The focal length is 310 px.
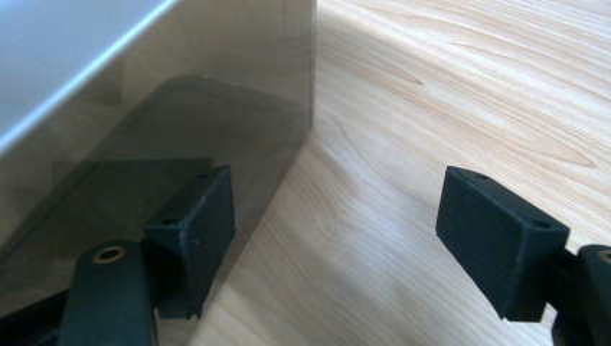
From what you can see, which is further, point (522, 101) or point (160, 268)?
point (522, 101)

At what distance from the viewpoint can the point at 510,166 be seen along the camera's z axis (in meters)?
0.161

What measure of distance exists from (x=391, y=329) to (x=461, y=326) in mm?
28

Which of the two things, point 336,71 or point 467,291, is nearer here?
point 467,291

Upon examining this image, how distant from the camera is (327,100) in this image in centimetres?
19.9

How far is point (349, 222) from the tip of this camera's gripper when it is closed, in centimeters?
4.7

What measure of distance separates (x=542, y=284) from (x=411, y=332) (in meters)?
0.070

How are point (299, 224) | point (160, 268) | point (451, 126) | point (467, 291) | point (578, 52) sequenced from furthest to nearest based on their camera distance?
point (578, 52) → point (451, 126) → point (299, 224) → point (467, 291) → point (160, 268)

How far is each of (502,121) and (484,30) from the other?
0.282 feet

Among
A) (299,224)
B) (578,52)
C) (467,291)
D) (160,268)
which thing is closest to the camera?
(160,268)

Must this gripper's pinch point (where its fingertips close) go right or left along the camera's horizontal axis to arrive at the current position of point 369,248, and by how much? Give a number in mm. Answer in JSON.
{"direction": "right", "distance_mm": 21}

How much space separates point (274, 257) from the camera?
0.148 meters

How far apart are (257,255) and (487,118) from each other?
0.149 m

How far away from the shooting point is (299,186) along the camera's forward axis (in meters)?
0.168

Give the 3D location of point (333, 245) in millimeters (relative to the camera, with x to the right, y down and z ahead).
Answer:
(14, 35, 149)

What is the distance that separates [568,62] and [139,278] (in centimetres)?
25.7

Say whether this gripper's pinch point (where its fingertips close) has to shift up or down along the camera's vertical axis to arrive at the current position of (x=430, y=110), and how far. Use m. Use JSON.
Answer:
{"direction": "up", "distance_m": 0.044}

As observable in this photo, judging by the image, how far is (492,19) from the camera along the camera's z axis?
0.227 metres

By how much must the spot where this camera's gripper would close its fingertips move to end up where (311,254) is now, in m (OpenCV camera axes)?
(-0.006, 0.032, 0.035)

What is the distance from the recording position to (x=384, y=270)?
0.459ft

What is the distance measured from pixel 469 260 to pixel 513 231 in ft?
0.066

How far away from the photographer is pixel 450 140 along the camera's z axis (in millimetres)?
174

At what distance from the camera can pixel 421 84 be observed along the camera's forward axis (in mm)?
199

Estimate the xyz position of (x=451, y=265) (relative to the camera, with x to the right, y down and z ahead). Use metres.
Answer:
(0.065, 0.041, 0.138)

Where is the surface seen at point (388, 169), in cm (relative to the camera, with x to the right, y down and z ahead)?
(4.5, -0.2, 16.8)

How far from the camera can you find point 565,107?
178 mm
